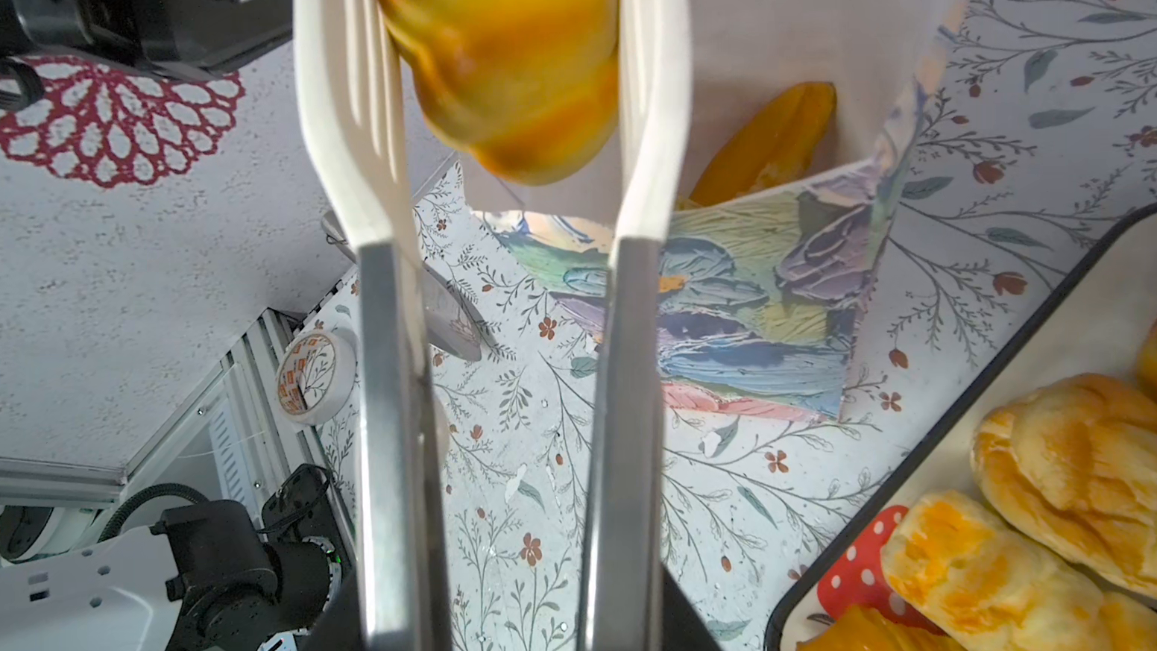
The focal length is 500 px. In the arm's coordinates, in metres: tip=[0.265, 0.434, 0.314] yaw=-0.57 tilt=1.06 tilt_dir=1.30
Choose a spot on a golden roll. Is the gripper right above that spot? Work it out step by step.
Golden roll: at (981, 590)
Where the gripper would land: (506, 563)
Gap right in the picture ≈ 0.118 m
Gap up in the picture ≈ -0.008 m
Picture right, in the arm's axes = (cos(yaw), sin(yaw)) = (cos(-0.57), sin(-0.57)) = (0.842, -0.540)
Picture up, in the arm's axes = (-sin(yaw), cos(yaw)) = (0.540, 0.842)
Move = gap right × picture right + gap up × picture up = 0.118 × (0.842, -0.540) + (-0.008) × (0.540, 0.842) = (0.095, -0.070) m
New position = tip + move = (0.265, 0.434) + (0.095, -0.070) = (0.360, 0.364) m
Length of the move = √(0.095² + (-0.070)²) = 0.118 m
Lined up (within 0.02 m)? 0.118 ≥ 0.02, so no
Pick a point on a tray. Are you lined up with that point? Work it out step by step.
Tray: at (1080, 313)
Where the gripper would land: (506, 563)
Gap right in the picture ≈ 0.215 m
Gap up in the picture ≈ 0.114 m
Picture right, in the arm's axes = (cos(yaw), sin(yaw)) = (cos(-0.57), sin(-0.57)) = (0.842, -0.540)
Picture up, in the arm's axes = (-sin(yaw), cos(yaw)) = (0.540, 0.842)
Move = gap right × picture right + gap up × picture up = 0.215 × (0.842, -0.540) + 0.114 × (0.540, 0.842) = (0.243, -0.020) m
New position = tip + move = (0.265, 0.434) + (0.243, -0.020) = (0.508, 0.414) m
Length of the move = √(0.243² + (-0.020)²) = 0.244 m
Lined up (within 0.02 m)? 0.244 ≥ 0.02, so no
